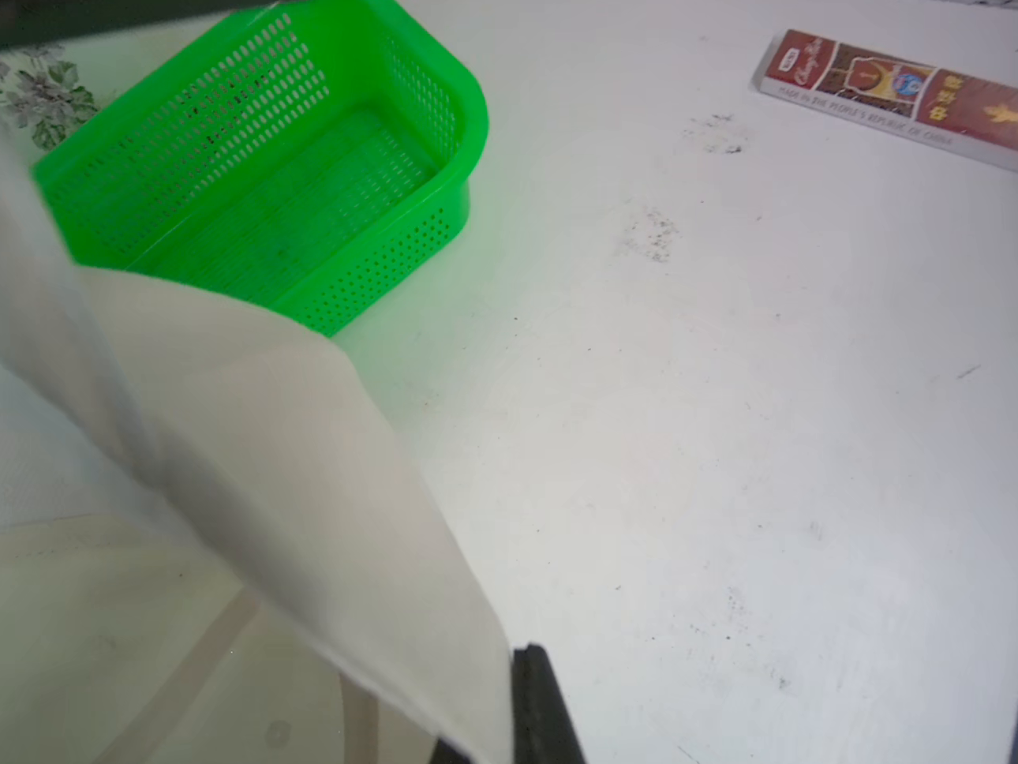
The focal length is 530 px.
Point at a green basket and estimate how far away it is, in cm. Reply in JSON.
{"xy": [270, 174], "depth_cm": 49.9}
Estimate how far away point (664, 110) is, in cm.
43.9
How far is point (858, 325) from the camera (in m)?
0.352
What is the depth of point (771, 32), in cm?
44.1
